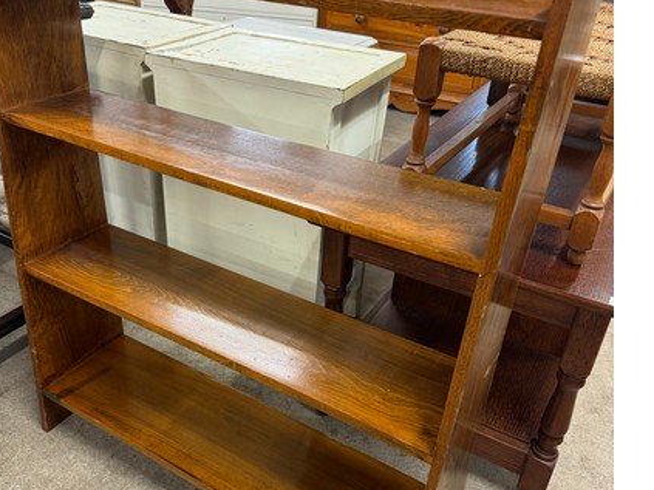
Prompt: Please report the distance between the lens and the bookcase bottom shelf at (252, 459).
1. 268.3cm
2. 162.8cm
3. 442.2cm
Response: 2

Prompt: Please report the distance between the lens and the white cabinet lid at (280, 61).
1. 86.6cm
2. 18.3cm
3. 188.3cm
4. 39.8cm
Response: 3

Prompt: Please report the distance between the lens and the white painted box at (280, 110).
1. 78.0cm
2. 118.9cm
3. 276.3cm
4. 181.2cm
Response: 4

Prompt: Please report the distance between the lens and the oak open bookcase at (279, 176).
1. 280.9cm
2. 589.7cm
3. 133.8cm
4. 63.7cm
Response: 3

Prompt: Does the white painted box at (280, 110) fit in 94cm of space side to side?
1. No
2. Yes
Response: 2

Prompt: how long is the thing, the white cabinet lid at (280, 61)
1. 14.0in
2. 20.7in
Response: 2

